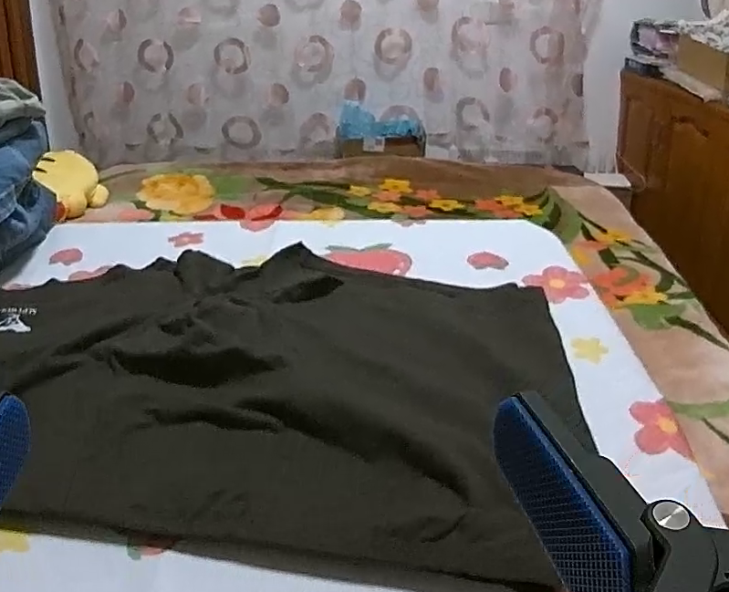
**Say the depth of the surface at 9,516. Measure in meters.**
Around 0.190 m.

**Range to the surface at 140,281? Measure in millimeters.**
Around 368 mm.

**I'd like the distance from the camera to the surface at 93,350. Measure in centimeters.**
Around 29.1 cm.

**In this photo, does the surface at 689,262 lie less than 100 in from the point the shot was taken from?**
Yes.

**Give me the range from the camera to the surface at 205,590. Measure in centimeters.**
Around 17.6 cm.

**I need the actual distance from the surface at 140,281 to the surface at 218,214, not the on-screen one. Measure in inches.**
Around 34.4 in.

